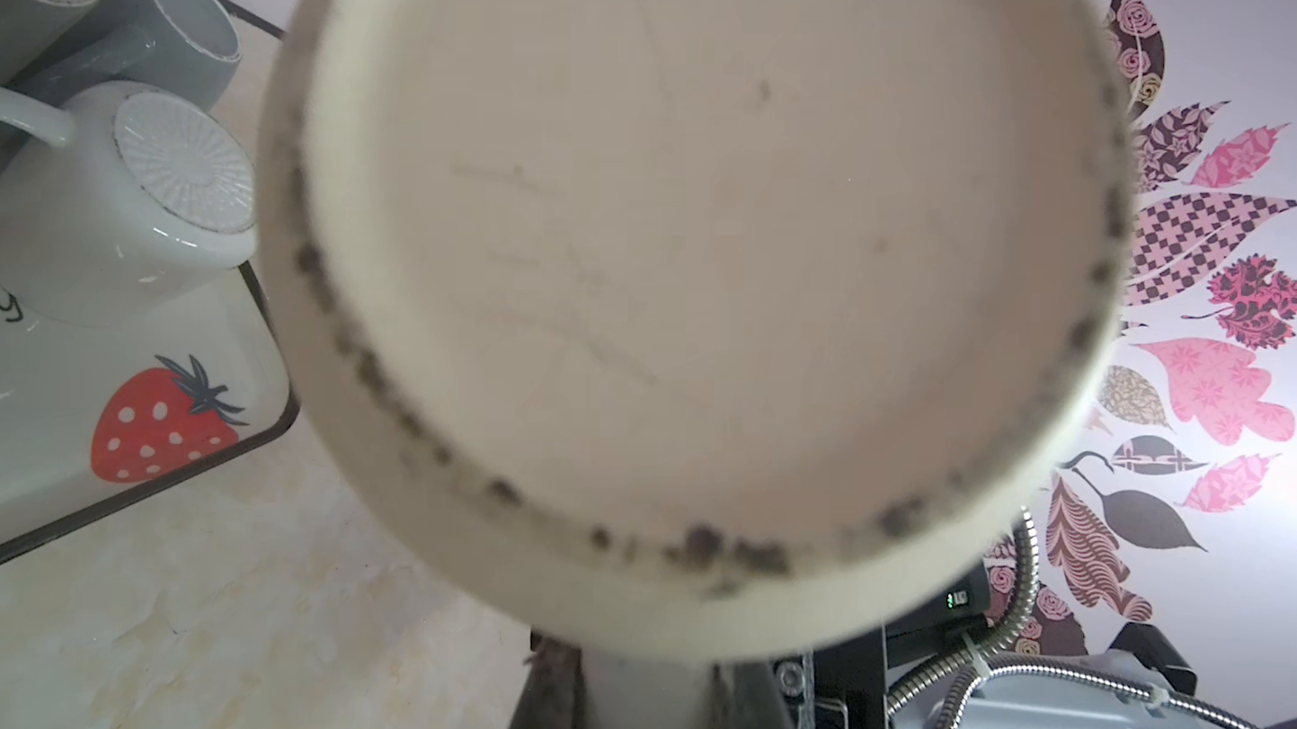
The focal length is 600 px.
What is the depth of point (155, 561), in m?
0.290
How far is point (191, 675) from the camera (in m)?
0.283
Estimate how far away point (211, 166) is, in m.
0.306
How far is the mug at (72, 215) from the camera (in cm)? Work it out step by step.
Actual size: about 10.2 cm
Edges: (72, 322), (74, 97)
Apparent size = sqrt((74 - 72)^2 + (322 - 97)^2) = 225 px
Depth = focal length * actual size / apparent size = 600 * 10.2 / 225 = 27.2 cm
